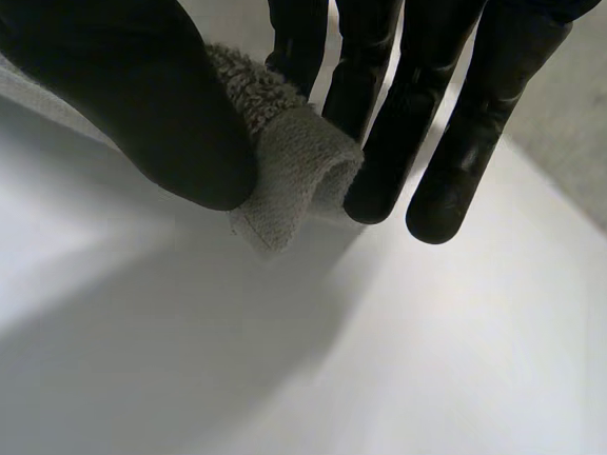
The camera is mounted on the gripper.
pixel column 562, row 424 vs pixel column 521, row 112 nearer camera: pixel column 562, row 424
d(pixel column 521, row 112, pixel column 335, row 337) (cm): 49
farther of pixel column 434, row 449 and pixel column 587, row 432: pixel column 587, row 432
